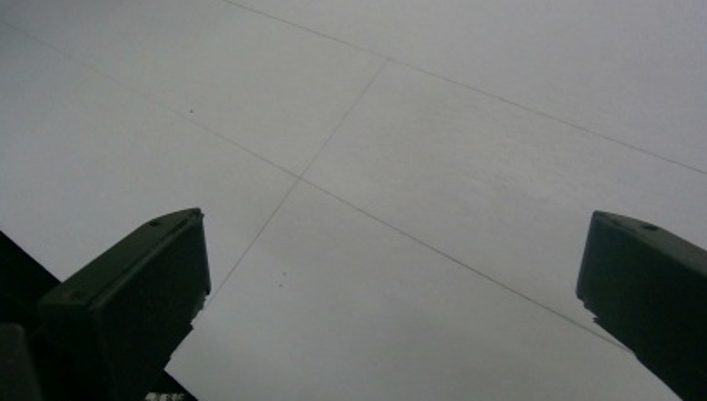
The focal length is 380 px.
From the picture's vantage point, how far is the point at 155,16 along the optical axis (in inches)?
10.83

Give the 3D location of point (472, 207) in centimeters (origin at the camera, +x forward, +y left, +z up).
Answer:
(18.1, -5.7, -0.3)

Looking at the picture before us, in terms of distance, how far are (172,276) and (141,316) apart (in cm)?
1.1

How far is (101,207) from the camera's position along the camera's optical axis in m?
0.208

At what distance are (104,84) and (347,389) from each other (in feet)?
0.806

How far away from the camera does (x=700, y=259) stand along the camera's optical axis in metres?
0.068

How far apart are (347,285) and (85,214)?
0.503 feet

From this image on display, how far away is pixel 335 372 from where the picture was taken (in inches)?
6.22

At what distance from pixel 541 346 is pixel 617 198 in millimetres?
79

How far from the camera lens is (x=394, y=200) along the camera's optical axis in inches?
7.38

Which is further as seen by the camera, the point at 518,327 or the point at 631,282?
the point at 518,327

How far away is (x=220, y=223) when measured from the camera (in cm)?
19.5

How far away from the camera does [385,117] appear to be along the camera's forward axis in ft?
0.687

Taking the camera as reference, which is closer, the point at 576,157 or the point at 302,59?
the point at 576,157

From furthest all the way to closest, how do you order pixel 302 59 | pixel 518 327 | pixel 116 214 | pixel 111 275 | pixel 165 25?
pixel 165 25, pixel 302 59, pixel 116 214, pixel 518 327, pixel 111 275

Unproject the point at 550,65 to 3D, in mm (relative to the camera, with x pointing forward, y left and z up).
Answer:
(210, -110, 76)

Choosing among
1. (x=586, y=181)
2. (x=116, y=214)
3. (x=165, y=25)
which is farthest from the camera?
(x=165, y=25)

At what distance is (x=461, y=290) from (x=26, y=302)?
0.775 feet

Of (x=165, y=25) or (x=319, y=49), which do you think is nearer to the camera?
(x=319, y=49)

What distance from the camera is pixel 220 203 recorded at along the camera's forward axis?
0.655 ft

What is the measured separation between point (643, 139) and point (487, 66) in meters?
0.087

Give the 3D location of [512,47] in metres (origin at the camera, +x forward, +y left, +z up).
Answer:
(0.218, -0.092, 0.089)

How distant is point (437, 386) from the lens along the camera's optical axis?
15.1 centimetres
